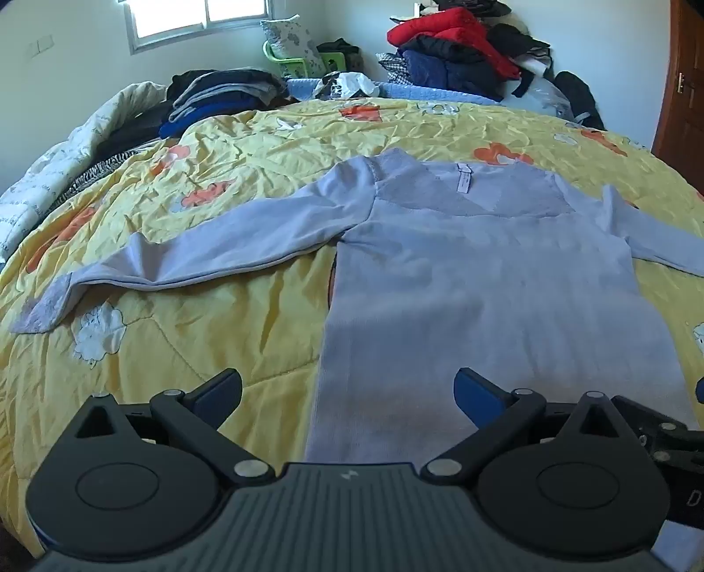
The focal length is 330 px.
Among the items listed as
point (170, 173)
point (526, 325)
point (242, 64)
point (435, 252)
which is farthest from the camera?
point (242, 64)

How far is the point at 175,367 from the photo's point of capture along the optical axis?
8.11 inches

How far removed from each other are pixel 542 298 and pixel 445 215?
0.430 feet

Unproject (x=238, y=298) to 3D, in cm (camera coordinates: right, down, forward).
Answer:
(-8.7, 0.4, 25.0)

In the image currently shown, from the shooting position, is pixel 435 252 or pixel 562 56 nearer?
pixel 435 252

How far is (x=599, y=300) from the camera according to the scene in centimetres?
22.1

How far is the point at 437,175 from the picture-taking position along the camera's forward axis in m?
0.38

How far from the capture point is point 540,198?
338mm

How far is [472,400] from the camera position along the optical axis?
120 mm

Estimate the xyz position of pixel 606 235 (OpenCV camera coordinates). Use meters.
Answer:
(0.280, -0.063, 0.274)

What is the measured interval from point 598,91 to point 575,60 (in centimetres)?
23.8

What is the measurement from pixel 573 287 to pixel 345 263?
0.20 metres

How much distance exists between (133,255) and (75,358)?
0.12 metres

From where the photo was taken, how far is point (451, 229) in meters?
0.30

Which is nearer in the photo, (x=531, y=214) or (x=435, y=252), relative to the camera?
(x=435, y=252)

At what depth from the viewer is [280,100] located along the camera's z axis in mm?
728

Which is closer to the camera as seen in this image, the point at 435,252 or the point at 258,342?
the point at 258,342

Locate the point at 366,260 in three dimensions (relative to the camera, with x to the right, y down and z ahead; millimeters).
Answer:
(14, -26, 268)

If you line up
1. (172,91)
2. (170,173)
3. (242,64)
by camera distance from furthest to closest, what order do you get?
(242,64), (172,91), (170,173)

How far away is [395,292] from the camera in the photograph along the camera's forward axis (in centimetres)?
24.4

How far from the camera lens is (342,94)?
0.79m

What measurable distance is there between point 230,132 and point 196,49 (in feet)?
5.80

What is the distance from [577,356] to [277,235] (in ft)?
0.88
